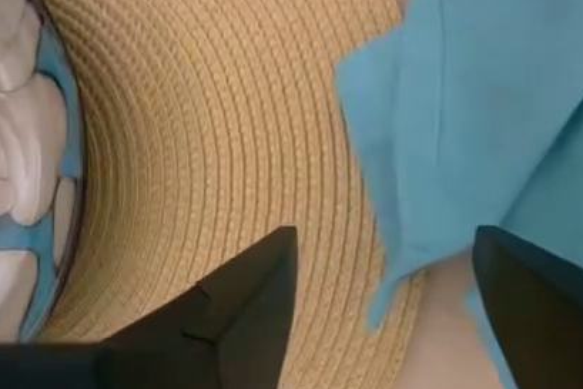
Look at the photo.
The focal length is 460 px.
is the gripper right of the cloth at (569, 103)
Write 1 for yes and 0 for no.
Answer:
0
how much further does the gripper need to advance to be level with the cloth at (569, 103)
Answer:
around 59 millimetres
